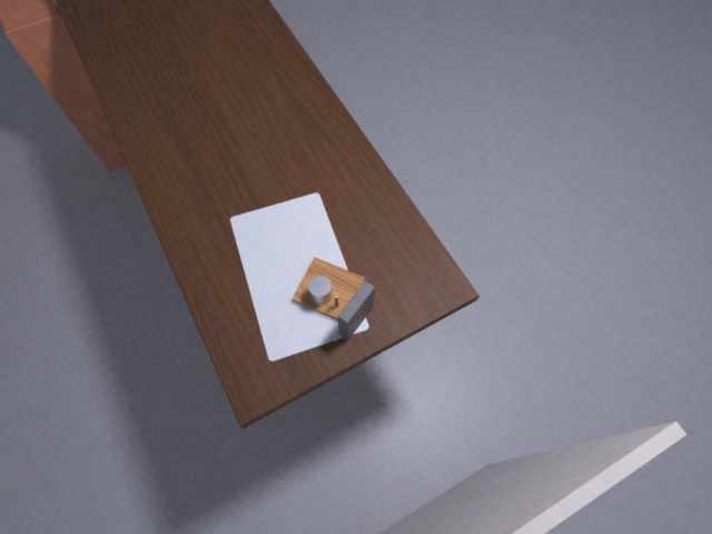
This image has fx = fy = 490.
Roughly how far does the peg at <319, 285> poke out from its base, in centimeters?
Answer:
5.0 centimetres.
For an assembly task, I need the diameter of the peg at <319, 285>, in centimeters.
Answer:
4.6 centimetres.
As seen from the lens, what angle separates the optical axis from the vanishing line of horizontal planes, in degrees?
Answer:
65 degrees.
